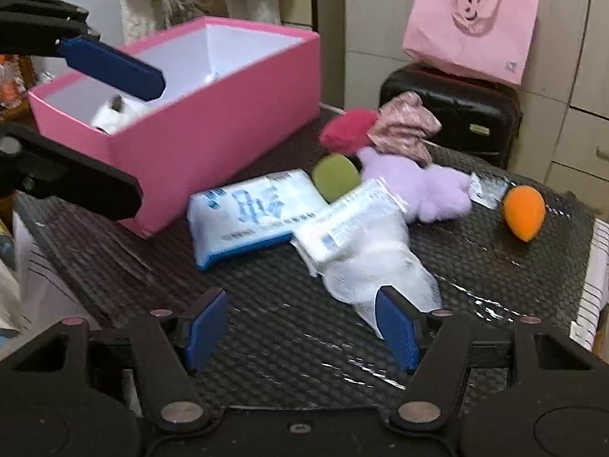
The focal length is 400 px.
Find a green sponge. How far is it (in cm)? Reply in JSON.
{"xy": [335, 177], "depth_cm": 35.9}
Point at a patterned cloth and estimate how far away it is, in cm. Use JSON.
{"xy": [405, 123], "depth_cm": 36.8}
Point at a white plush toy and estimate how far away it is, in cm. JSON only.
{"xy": [117, 113], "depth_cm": 39.3}
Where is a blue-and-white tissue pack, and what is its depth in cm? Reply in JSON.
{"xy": [257, 215], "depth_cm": 34.3}
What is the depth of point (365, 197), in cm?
31.7
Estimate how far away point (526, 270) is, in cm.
30.0
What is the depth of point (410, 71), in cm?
98.1
